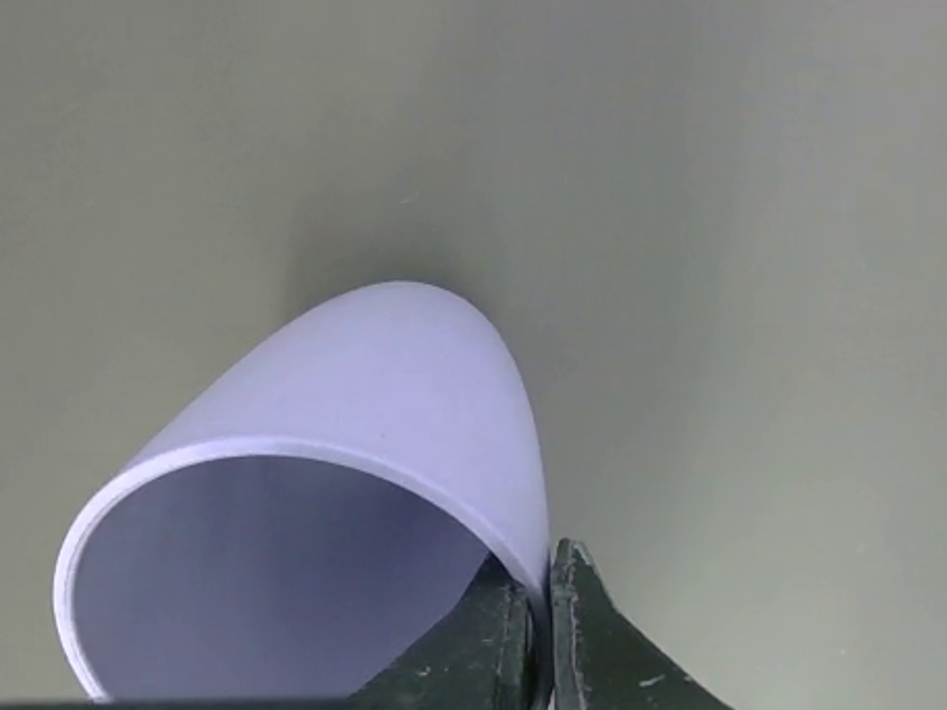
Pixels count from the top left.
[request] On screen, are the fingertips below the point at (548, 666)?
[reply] No.
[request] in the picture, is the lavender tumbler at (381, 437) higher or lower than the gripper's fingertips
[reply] The lavender tumbler at (381, 437) is higher in the picture.
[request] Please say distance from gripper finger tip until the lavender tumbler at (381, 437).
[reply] About 4.5 cm straight-line.
